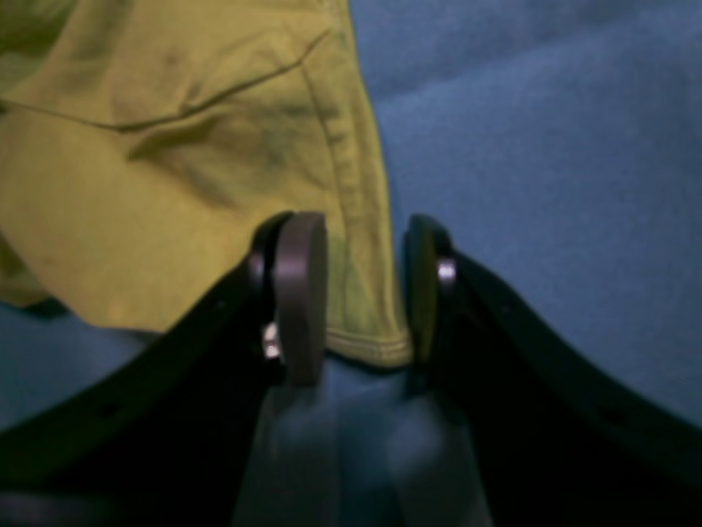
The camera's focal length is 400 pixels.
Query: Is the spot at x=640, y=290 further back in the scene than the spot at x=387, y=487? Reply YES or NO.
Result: NO
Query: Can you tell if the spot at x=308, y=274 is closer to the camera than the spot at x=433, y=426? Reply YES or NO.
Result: YES
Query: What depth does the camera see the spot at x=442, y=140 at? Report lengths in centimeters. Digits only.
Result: 11.0
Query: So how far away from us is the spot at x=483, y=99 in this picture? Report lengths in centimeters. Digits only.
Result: 10.5
